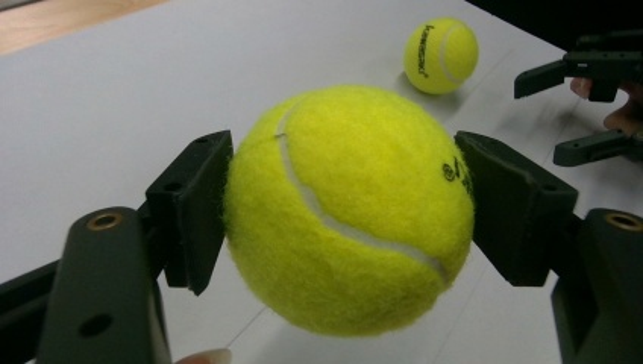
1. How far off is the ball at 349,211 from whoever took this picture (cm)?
5.9
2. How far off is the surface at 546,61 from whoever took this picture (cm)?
39.9
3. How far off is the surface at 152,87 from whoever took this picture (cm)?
27.5
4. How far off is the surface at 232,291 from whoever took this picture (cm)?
19.3
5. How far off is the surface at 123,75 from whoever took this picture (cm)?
27.8
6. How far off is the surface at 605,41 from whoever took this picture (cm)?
27.7
